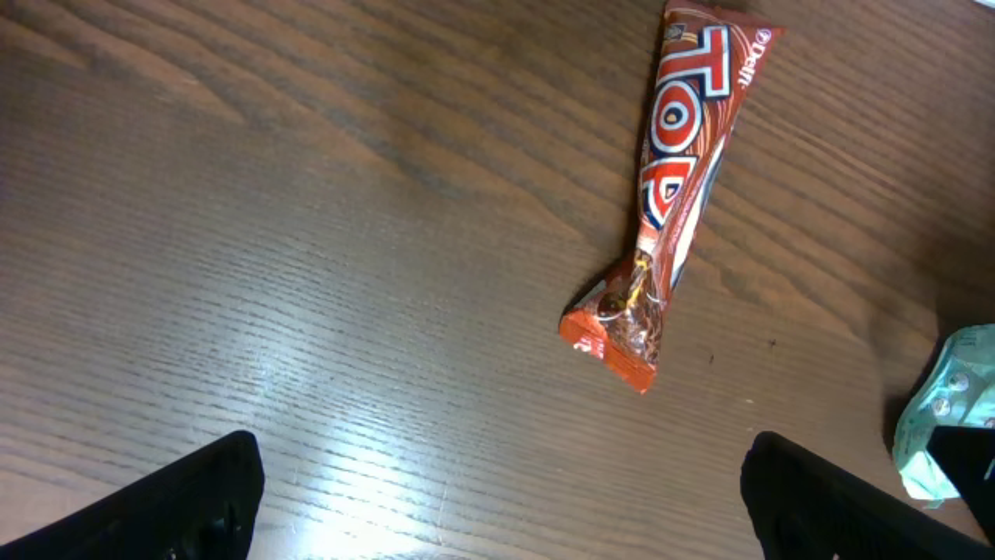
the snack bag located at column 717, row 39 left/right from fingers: 93 millimeters to the right
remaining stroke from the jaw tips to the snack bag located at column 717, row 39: 168 millimeters
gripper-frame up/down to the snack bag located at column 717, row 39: 71 millimeters up
